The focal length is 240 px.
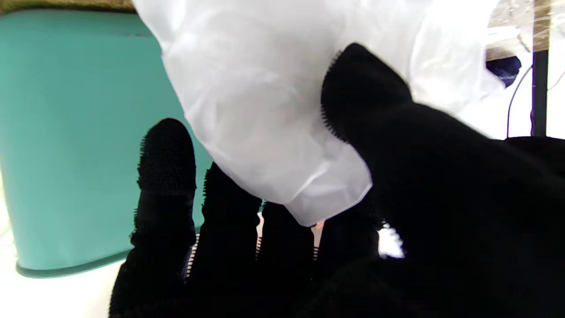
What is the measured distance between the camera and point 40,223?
0.133 m

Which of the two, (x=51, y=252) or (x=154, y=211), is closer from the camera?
(x=154, y=211)

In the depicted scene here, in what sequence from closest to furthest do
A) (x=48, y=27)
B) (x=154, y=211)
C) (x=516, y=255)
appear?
(x=516, y=255) < (x=154, y=211) < (x=48, y=27)

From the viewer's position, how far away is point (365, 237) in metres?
0.089

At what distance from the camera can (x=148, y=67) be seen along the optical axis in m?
0.150

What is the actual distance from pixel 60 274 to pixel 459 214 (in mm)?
185

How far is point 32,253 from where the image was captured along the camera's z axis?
13.3 centimetres

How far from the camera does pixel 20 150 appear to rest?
131 mm

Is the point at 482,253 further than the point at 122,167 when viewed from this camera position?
No

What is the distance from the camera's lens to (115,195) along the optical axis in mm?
143

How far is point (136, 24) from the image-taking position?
0.146 metres

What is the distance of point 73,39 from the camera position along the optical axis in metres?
0.132

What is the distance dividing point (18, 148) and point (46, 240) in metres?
0.053

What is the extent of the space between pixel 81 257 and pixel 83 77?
10.2 centimetres

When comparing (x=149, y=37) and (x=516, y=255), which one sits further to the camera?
(x=149, y=37)

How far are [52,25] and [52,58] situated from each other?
18mm

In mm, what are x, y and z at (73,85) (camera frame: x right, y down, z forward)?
(-112, -41, 134)

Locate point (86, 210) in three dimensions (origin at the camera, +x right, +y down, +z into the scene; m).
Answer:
(-0.108, 0.030, 0.137)

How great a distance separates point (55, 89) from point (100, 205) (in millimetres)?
69

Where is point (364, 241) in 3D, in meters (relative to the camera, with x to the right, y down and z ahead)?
(0.033, 0.031, 0.089)

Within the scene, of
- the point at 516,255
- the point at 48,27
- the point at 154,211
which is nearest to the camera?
the point at 516,255

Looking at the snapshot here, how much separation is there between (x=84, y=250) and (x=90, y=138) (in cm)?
6.4

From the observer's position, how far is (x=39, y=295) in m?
0.412
